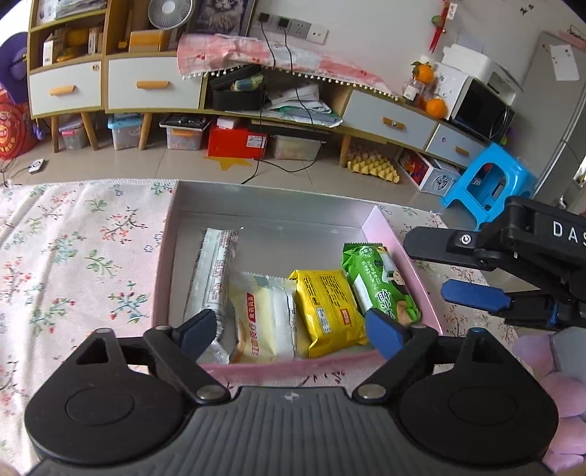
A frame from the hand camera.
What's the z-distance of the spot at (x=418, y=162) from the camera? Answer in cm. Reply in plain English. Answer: Estimated at 129.2 centimeters.
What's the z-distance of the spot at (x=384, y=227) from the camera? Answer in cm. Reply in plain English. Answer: Estimated at 32.6 centimeters.
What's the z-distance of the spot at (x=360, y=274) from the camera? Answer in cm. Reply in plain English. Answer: Estimated at 26.6 centimeters.
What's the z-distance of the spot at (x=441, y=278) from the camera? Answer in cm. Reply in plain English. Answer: Estimated at 34.7 centimeters.
